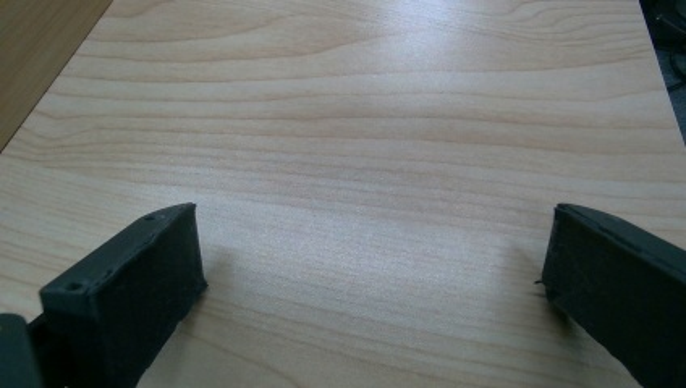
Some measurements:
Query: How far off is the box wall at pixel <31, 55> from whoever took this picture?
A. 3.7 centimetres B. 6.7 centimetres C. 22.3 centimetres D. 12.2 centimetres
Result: D
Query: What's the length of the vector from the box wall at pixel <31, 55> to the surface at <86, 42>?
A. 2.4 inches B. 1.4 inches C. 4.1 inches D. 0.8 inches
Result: D
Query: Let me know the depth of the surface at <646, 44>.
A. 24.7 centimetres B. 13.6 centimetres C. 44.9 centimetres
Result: B
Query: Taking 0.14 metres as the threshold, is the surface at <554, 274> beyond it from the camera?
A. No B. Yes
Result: A
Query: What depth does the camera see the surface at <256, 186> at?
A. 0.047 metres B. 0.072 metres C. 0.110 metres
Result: C
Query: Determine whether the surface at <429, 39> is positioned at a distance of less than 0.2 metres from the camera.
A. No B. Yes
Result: B
